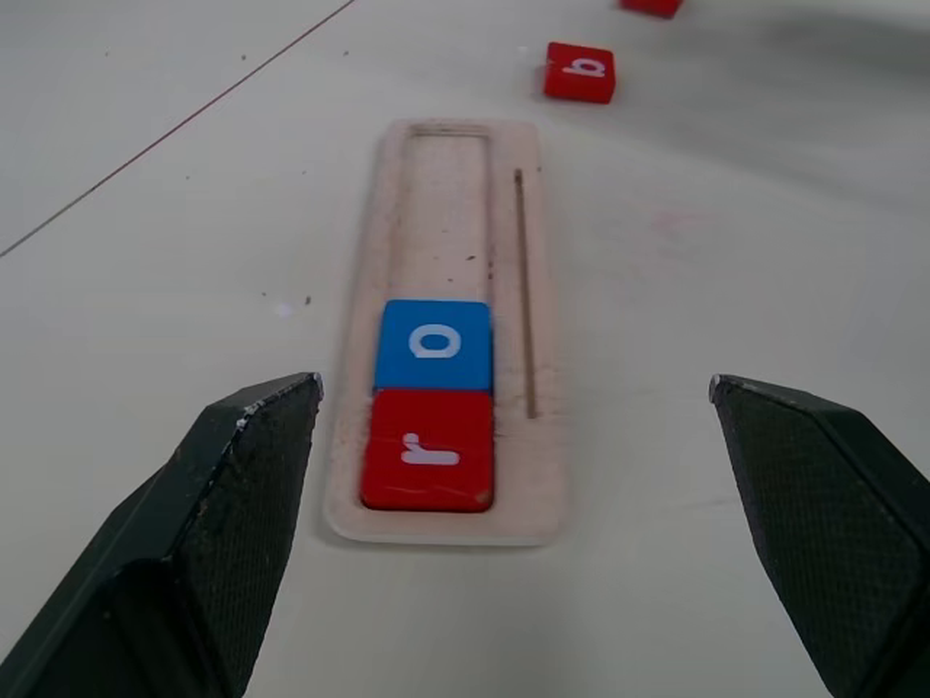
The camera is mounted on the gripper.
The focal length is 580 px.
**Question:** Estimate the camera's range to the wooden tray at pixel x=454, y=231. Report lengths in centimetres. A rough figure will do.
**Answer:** 19 centimeters.

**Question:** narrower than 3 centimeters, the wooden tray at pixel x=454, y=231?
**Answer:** No.

